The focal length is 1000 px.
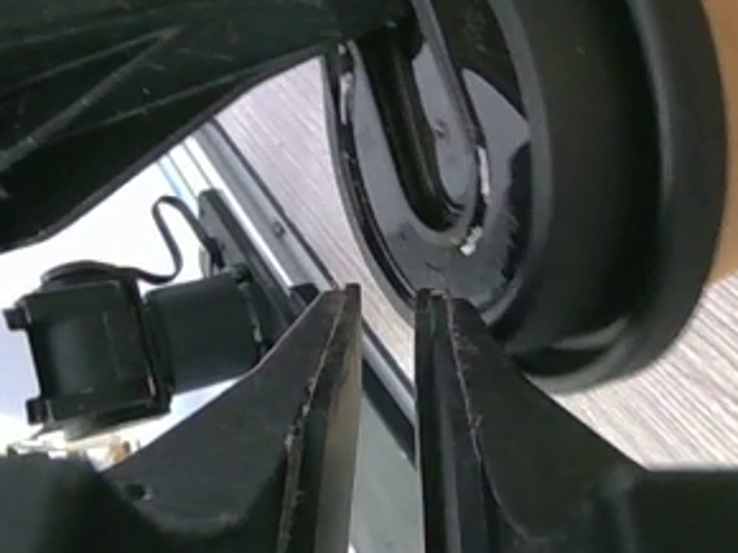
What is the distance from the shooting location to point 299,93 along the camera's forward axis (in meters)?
0.491

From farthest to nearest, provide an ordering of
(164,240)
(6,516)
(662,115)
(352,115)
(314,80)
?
(164,240), (314,80), (352,115), (662,115), (6,516)

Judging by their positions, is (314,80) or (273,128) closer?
(314,80)

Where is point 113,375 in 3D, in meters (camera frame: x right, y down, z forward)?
(-0.130, 0.050, 0.519)

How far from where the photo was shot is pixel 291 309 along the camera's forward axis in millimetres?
555

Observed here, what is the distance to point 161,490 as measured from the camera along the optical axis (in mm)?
76

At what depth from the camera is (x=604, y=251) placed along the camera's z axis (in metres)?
0.129

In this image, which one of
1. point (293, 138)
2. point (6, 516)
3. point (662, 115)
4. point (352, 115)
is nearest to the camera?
point (6, 516)

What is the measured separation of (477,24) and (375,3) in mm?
22

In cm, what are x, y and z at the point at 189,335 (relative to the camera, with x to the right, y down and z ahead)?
(-9.8, 3.1, 55.8)

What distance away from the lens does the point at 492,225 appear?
0.461ft

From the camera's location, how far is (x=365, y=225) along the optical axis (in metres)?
0.180

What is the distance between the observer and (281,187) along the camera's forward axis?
0.543 m

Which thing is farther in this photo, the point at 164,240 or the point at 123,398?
the point at 164,240

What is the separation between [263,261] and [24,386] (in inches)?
5.99

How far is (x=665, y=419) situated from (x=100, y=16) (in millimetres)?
218

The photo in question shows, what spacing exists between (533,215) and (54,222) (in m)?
0.080

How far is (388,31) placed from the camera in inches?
6.26

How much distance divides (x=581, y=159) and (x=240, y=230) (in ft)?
1.635

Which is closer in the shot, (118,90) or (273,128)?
(118,90)

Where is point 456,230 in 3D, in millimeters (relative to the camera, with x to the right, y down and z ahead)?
(13, -7, 150)

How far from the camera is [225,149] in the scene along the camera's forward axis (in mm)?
623
